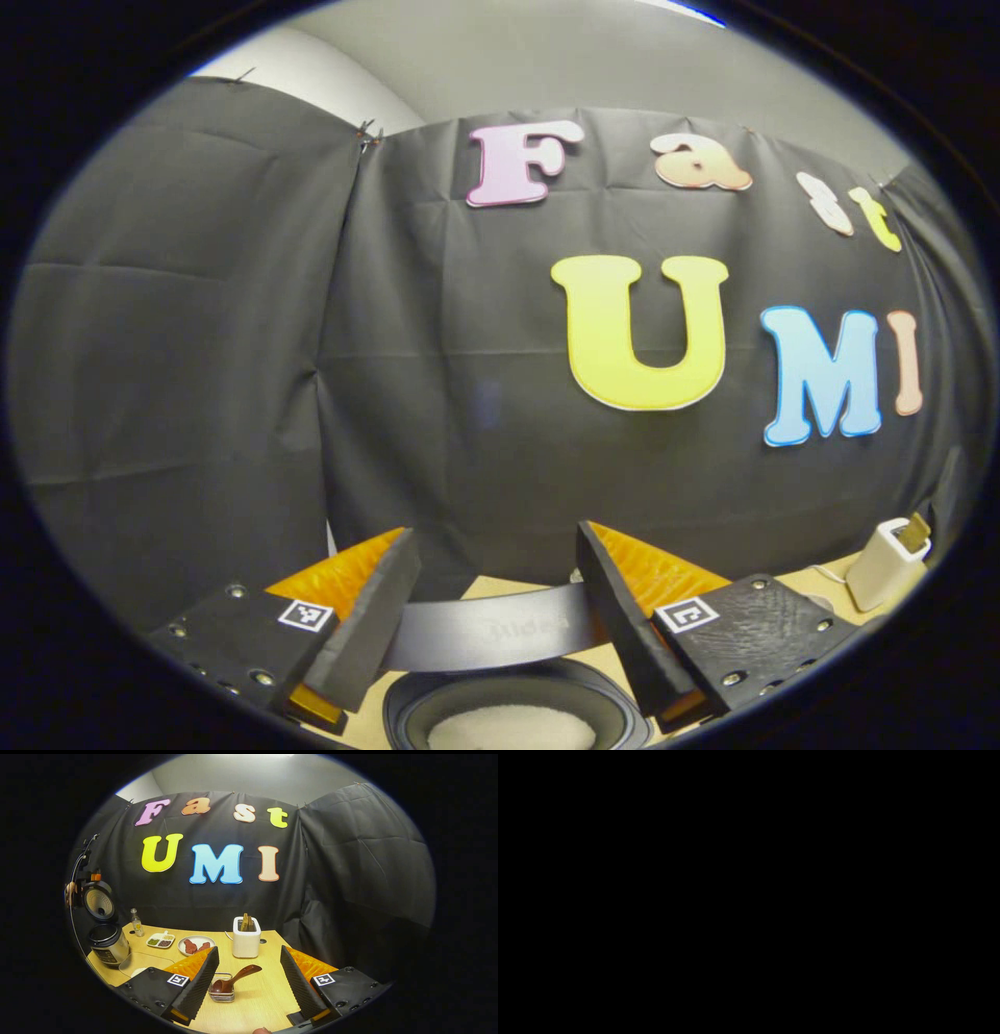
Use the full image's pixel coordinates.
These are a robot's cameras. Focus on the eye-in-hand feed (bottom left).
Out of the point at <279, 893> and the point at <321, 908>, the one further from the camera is the point at <279, 893>.
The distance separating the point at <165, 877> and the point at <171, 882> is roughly 6.8 cm.
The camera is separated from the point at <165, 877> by 69.9 cm.
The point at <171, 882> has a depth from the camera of 72.2 cm.
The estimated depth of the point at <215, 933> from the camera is 74.4 cm.
